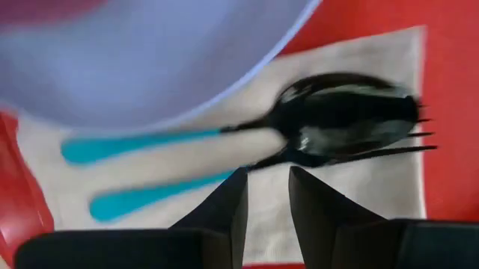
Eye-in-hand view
[request] Is the spoon seen at (x=341, y=114) within a radius of 0.9 inches around the gripper fingertips? (yes/no)
[reply] No
[request] Looking at this frame, how far are the fingertips from the white napkin seen at (x=379, y=181)? Roughly is fine. Answer in a sentence.
[reply] Right now, the white napkin seen at (x=379, y=181) is 3 inches from the gripper tips.
